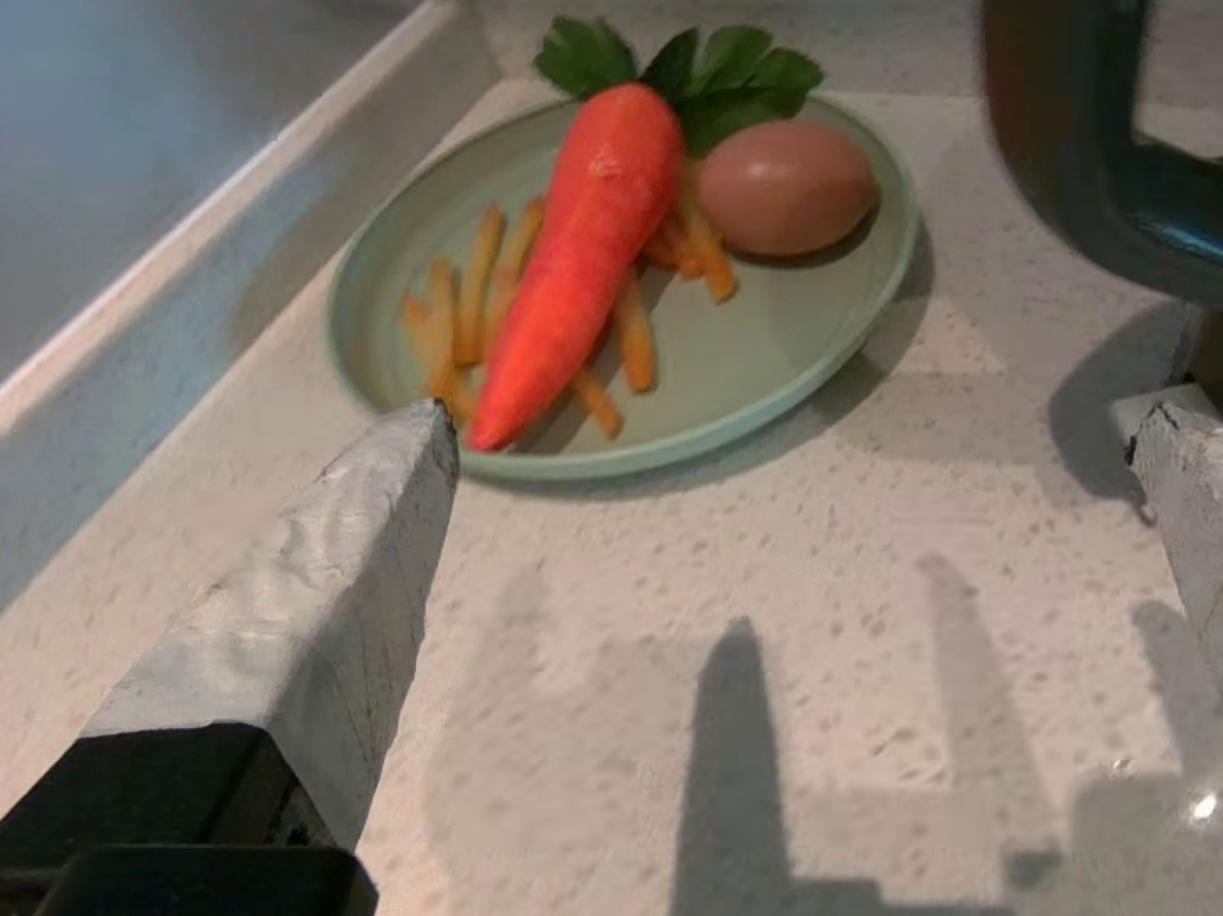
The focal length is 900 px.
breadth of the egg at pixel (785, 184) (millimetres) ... 59
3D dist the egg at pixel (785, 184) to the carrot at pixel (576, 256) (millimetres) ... 73
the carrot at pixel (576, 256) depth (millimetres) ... 281
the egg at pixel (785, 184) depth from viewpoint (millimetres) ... 295
